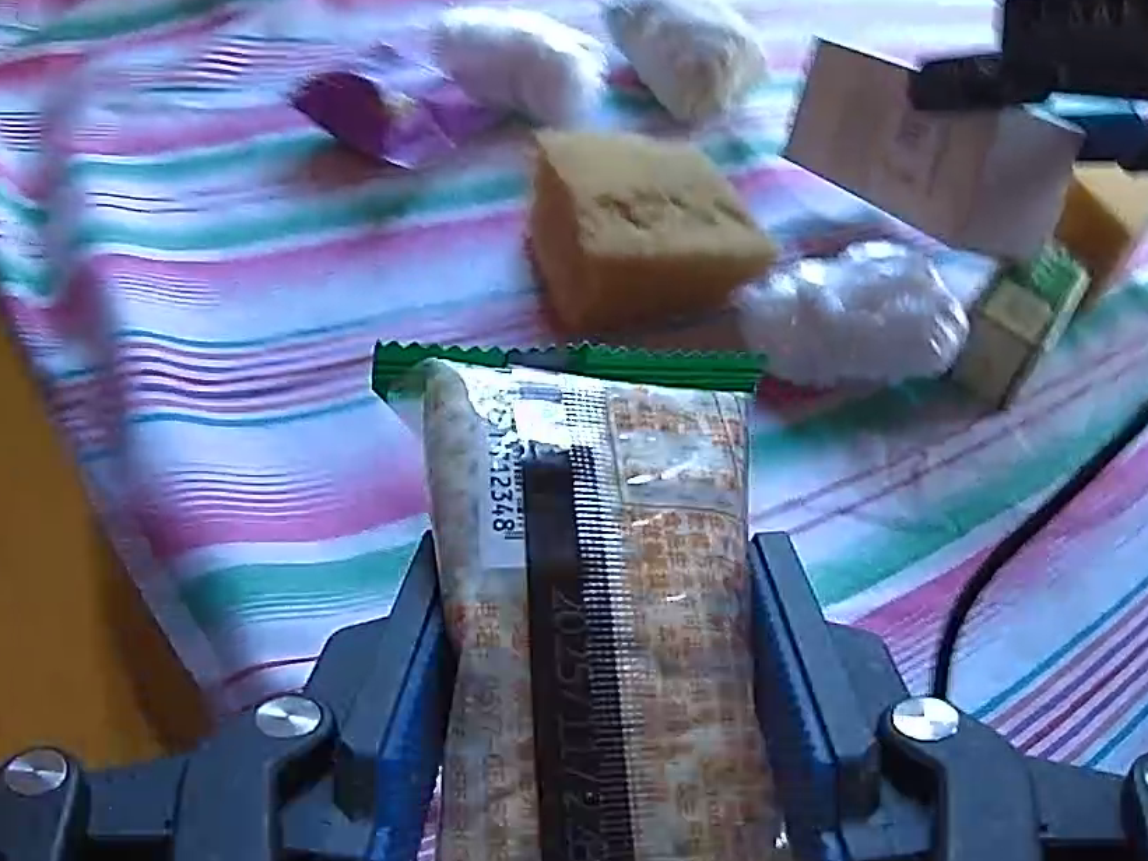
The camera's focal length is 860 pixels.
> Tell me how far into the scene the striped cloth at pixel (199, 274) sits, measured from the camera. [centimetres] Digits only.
25.3
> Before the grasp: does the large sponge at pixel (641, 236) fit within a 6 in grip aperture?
yes
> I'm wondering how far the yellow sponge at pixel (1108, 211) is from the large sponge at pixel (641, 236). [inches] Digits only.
7.2
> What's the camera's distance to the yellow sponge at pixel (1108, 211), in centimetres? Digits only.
28.4
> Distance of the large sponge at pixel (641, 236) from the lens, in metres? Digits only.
0.256
